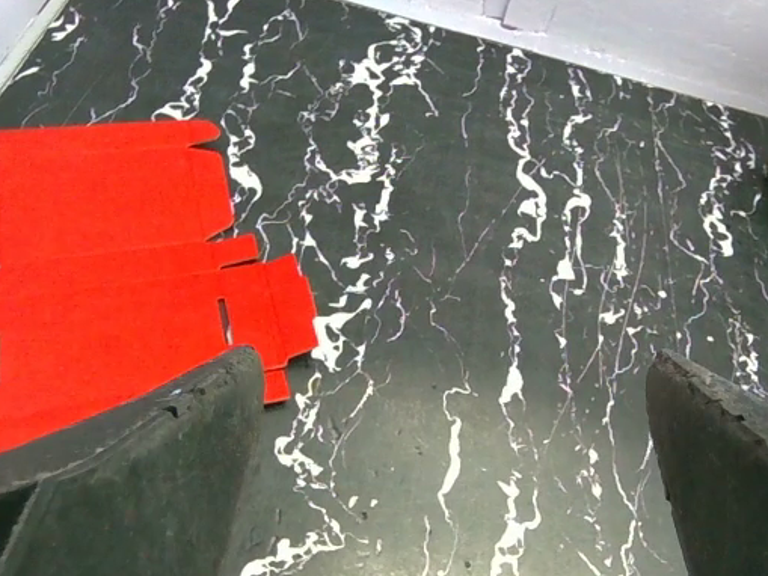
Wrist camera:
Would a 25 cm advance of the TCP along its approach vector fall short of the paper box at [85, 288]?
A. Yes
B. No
B
